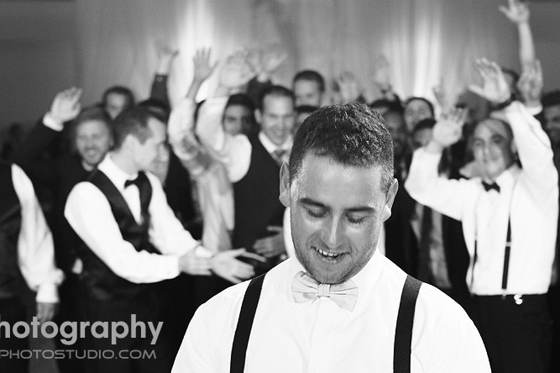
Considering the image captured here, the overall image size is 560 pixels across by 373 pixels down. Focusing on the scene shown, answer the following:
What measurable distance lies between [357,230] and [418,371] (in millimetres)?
226

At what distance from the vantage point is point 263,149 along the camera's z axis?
449 cm

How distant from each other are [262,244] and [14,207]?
0.93 metres

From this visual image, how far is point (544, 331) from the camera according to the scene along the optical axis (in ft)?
12.4

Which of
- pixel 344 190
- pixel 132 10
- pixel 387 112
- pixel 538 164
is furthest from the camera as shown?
pixel 132 10

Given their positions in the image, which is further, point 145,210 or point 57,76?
point 57,76

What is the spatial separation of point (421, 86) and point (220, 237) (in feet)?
19.4

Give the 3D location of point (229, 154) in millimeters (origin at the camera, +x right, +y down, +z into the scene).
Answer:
(-197, -126, 4482)

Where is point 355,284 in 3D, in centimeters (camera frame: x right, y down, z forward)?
(11, 15, 168)

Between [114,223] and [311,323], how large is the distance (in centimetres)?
238

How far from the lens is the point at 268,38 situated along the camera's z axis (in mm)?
10433

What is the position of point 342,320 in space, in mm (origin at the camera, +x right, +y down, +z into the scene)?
(91, 197, 1663)

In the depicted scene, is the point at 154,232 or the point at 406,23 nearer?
the point at 154,232

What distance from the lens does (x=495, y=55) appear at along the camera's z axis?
1036 cm

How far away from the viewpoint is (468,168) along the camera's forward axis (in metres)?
4.05

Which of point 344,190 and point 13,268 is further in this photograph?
point 13,268

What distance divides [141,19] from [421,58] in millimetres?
2545

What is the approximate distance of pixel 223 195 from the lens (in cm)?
466

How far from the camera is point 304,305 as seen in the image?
1.69 meters

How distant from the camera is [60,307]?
4.73m

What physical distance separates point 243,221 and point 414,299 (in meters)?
2.79

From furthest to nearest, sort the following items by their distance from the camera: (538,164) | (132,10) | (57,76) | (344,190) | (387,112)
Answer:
(57,76) → (132,10) → (387,112) → (538,164) → (344,190)

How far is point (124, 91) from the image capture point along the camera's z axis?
18.8ft
